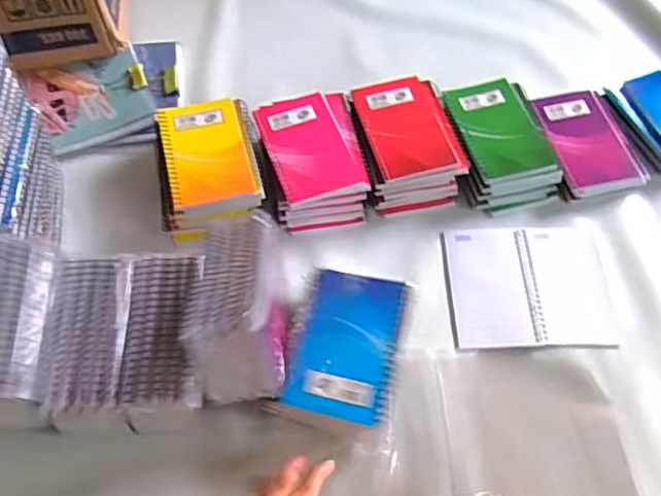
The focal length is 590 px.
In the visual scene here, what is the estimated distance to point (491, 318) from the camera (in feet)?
1.918

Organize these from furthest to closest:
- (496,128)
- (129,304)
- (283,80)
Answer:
(283,80)
(496,128)
(129,304)

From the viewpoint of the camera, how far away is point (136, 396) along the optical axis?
44.8 cm

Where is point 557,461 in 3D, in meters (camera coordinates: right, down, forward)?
(0.200, 0.189, 0.521)

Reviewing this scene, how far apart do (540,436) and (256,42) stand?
0.590 metres

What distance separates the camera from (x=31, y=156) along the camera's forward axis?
1.828ft

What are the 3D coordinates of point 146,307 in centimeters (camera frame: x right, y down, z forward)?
(-15.1, 4.9, 48.5)

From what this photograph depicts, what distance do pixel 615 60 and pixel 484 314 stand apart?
0.402 m

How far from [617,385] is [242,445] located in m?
0.351

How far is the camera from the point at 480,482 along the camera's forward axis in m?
0.506

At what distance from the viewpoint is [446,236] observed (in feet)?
2.072

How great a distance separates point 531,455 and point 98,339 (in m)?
0.384

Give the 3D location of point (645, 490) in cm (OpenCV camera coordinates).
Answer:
(27.1, 20.9, 50.9)

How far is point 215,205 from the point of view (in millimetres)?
592

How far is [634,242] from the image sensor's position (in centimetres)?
63.7

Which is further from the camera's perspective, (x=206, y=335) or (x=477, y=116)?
(x=477, y=116)

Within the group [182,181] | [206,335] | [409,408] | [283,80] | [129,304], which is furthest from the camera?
[283,80]

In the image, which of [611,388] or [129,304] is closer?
[129,304]

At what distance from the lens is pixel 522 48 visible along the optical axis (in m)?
0.787

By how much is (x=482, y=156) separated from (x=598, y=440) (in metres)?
0.302

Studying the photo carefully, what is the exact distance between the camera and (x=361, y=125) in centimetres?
64.5

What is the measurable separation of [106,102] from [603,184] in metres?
0.578

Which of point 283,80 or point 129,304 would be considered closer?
point 129,304
